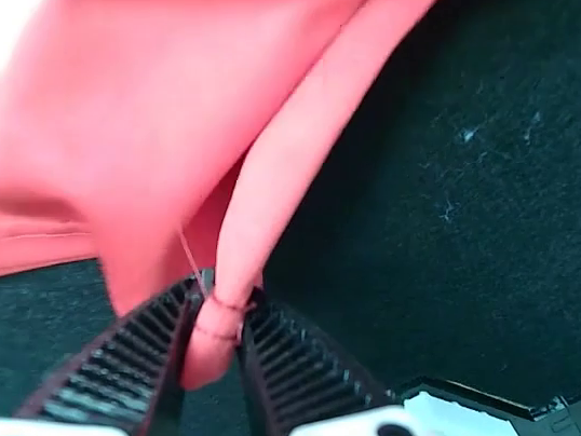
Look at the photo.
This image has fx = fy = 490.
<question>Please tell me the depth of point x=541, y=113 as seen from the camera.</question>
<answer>165 millimetres</answer>
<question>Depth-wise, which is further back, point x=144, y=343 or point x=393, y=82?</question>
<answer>Point x=393, y=82</answer>
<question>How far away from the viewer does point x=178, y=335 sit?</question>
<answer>106 millimetres</answer>
